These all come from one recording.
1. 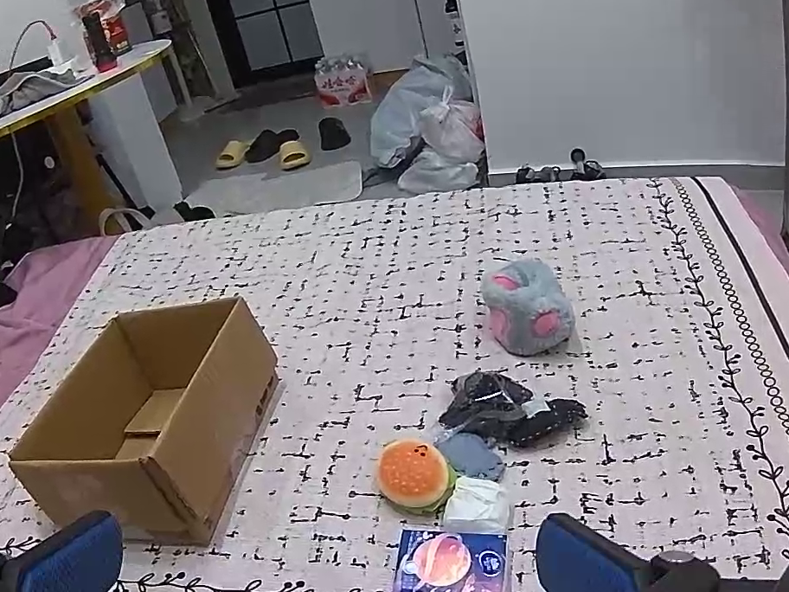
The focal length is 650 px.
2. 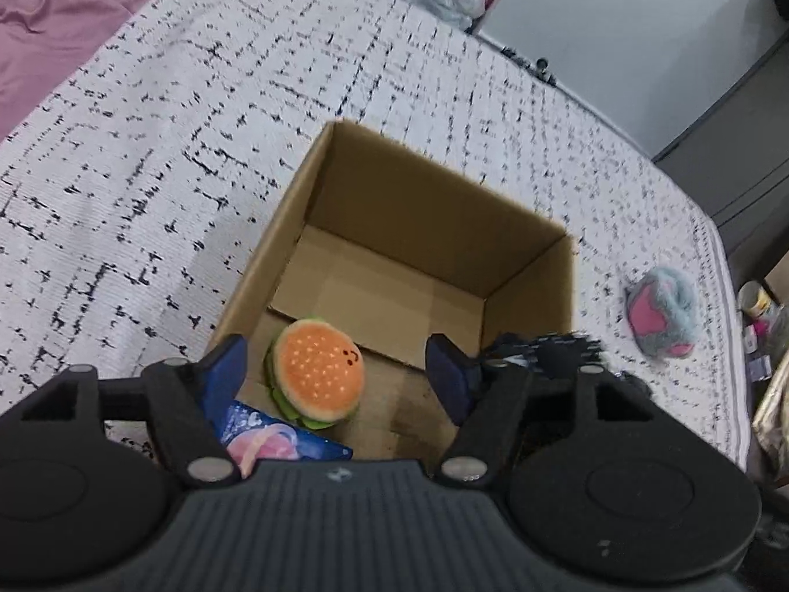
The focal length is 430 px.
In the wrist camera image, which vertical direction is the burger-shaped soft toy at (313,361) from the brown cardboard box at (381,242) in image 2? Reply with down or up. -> down
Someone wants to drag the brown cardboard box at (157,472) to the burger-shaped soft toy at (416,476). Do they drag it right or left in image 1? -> right
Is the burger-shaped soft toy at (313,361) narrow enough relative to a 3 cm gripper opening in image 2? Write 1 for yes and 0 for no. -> 0
